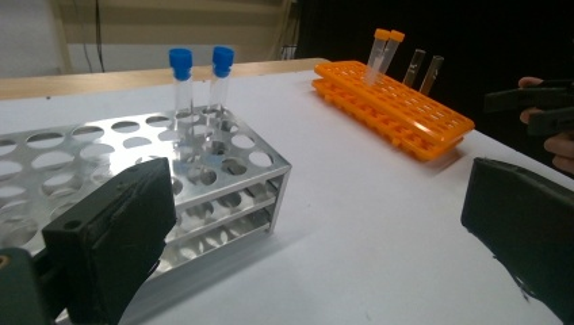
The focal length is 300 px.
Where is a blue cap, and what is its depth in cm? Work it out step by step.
Pixel: (180, 54)
Endpoints: (180, 49), (180, 80)
Size in pixels = 80 − 49 = 31 px
True size ≈ 2.1 cm
Depth = focal length × true size / size in pixels = 300 × 2.1 / 31 = 20.3 cm
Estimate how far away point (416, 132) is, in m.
0.394
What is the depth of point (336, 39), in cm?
150.4
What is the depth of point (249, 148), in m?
0.221
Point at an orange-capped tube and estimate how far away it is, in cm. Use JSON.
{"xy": [381, 33], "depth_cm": 42.4}
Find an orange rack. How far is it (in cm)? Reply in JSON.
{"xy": [423, 127], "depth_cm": 38.8}
